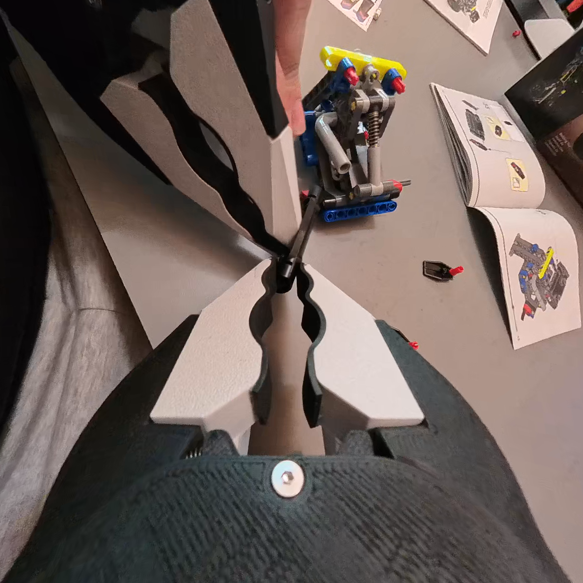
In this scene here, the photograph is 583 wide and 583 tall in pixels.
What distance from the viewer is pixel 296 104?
4.70 inches

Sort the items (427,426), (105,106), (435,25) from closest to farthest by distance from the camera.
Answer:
(427,426)
(105,106)
(435,25)

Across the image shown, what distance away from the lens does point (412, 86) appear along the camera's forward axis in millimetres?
264

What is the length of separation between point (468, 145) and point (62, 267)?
338 mm

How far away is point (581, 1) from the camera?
3.520 feet

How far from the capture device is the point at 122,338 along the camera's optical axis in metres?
0.170

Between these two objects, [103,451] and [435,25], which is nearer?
[103,451]

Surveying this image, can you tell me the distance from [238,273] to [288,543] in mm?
133

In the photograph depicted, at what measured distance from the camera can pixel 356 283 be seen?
0.626 ft

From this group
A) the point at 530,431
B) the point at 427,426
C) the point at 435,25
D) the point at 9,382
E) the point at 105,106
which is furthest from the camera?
the point at 435,25

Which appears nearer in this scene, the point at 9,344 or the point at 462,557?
the point at 462,557

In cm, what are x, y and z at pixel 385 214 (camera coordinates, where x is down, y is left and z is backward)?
(-6.1, -7.4, -21.4)

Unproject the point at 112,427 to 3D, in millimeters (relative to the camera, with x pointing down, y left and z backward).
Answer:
(30, 40, -61)

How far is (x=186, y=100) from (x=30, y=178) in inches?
4.73

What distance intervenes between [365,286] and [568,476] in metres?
0.227

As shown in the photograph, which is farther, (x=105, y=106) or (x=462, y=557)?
(x=105, y=106)

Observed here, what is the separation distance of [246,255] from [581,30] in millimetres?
382

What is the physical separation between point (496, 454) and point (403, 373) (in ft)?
0.080

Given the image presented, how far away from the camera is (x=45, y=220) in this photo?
0.528 ft

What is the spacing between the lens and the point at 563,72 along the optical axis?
276 mm

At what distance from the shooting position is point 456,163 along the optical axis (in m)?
0.258

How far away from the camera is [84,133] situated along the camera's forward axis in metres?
0.147

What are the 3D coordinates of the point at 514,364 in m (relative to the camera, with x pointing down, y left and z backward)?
(0.059, -0.183, -0.228)
